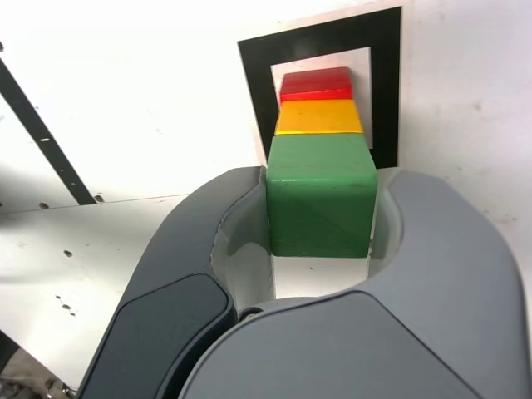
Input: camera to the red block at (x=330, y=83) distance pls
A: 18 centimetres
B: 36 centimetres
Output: A
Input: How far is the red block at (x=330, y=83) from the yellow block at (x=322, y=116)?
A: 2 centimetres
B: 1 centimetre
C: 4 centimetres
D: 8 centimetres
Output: C
